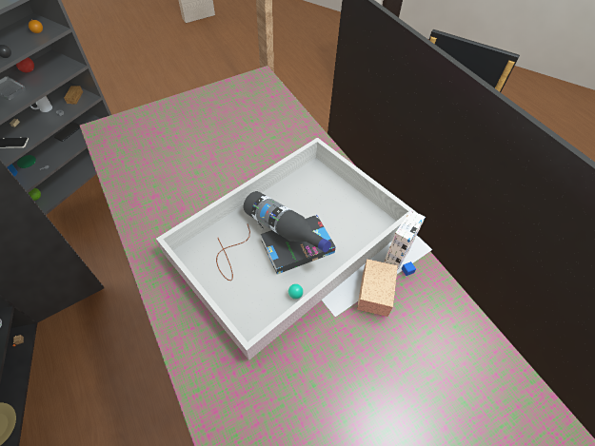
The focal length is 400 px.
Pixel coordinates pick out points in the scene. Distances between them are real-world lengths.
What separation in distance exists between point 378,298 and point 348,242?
0.711ft

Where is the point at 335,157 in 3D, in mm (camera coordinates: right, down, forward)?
(120, -206, 1277)

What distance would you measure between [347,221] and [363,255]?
17.4 cm

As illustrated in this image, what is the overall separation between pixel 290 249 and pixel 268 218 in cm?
10.6

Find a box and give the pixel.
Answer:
(377, 287)

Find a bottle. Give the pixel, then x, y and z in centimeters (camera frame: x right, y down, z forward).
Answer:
[283,221], at (-3.8, -0.5, 106.7)

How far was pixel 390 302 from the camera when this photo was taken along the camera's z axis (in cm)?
100.0

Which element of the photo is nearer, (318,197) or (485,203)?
(318,197)

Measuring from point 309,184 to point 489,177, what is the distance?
58.2cm

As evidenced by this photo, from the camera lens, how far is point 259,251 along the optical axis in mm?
1145

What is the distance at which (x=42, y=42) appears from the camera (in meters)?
1.919

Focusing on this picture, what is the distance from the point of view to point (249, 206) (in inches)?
45.43

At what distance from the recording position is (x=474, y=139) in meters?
1.323

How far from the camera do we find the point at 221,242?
1.159 meters

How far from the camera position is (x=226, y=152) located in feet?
4.510

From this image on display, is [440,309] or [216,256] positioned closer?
[440,309]

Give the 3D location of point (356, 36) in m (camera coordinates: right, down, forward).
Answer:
(0.239, -0.757, 1.651)

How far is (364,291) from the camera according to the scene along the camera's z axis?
40.00 inches

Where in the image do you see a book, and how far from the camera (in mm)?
(294, 251), 1110 mm

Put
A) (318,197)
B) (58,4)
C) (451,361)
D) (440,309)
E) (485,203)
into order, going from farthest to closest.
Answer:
(58,4) → (485,203) → (318,197) → (440,309) → (451,361)
